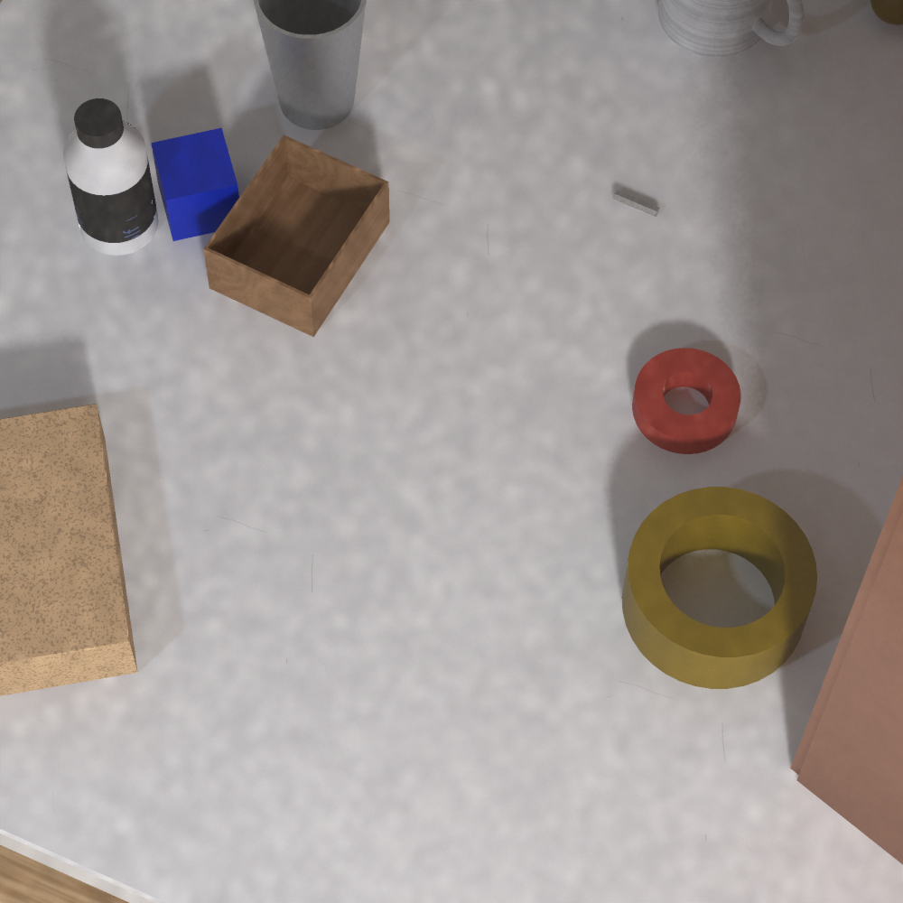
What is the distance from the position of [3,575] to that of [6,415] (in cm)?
14.5

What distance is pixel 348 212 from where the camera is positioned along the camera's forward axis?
158.4cm

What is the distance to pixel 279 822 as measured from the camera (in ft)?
4.522

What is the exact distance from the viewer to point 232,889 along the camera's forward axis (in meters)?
1.358

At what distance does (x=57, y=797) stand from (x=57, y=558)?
143 millimetres

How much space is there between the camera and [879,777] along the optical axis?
130.8 cm

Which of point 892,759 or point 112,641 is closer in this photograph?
point 892,759

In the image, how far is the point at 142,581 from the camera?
145.3 cm

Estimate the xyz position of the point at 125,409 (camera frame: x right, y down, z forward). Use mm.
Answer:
(-211, -27, 1512)

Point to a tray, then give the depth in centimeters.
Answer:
(297, 235), 157.5 centimeters

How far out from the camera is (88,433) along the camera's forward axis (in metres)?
1.451

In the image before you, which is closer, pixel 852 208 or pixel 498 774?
pixel 498 774

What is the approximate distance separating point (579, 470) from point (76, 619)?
0.335 metres

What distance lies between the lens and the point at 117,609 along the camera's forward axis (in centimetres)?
139.3

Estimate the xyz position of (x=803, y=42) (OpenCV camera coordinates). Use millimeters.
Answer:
(251, -292, 1663)

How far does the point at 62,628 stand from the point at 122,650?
38 mm

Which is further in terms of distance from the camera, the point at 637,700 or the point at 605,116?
the point at 605,116

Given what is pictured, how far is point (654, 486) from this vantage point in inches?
58.63
